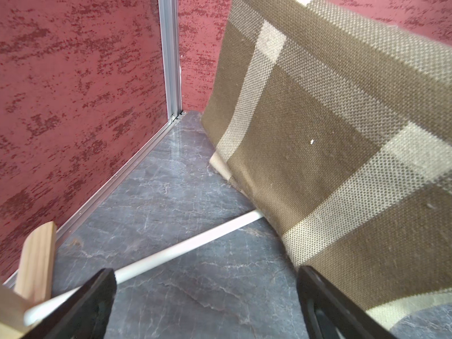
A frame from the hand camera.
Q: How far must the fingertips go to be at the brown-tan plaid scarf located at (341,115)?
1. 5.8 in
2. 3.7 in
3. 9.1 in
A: 1
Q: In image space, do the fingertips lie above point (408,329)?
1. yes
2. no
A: 1
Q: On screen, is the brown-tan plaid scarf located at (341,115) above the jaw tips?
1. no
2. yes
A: 2
